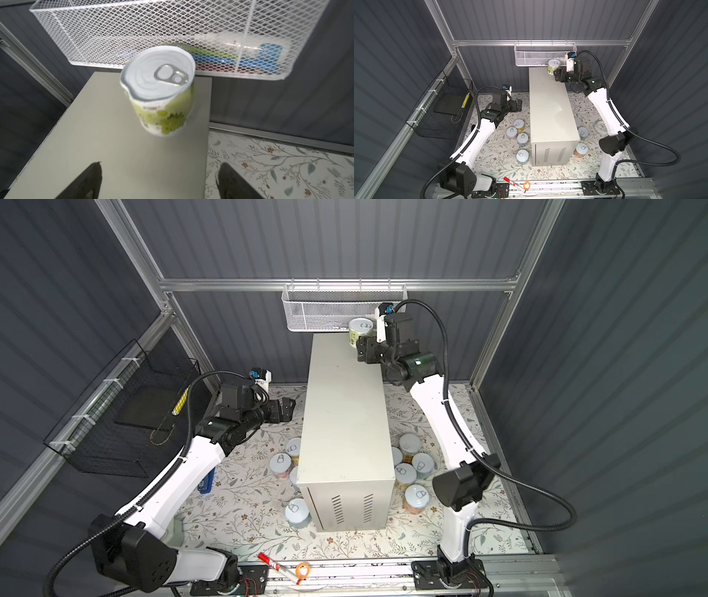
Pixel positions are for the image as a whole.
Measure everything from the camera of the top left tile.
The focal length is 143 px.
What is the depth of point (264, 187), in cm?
38.8
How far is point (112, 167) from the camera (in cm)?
15.4
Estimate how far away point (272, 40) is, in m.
0.17
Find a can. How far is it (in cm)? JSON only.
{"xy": [160, 91], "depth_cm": 12.6}
